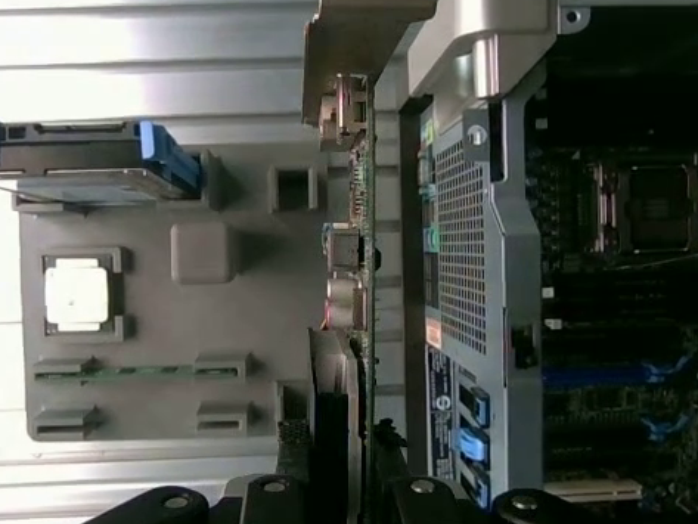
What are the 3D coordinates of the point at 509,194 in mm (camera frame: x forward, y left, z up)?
(276, -75, 32)

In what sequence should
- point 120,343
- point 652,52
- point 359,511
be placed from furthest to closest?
1. point 120,343
2. point 652,52
3. point 359,511

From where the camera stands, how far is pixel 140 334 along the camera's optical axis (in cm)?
40.6

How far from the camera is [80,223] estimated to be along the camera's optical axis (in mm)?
398

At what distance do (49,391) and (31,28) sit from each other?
262mm

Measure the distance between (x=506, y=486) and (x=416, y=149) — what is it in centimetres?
23.1

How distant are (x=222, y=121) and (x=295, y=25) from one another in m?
0.088

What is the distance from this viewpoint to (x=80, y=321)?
1.269 feet

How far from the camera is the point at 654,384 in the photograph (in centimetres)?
42.7

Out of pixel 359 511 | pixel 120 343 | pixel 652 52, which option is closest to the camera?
pixel 359 511

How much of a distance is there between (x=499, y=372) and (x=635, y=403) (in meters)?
0.215

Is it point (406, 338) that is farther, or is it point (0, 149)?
point (406, 338)

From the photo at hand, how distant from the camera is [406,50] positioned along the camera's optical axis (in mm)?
424

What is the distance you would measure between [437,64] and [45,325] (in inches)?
12.03

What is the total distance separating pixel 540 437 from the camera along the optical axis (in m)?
0.264

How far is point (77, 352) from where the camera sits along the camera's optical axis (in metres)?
0.400

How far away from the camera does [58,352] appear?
39.8 centimetres

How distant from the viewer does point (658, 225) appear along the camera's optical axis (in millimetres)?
421

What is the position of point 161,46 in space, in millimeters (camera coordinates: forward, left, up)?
(410, 135, 156)

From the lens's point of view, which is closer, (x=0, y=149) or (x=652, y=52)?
(x=0, y=149)

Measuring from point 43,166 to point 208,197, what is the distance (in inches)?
5.07

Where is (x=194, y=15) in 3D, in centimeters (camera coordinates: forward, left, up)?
(41.2, 11.2, 17.8)

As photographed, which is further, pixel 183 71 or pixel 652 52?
pixel 183 71
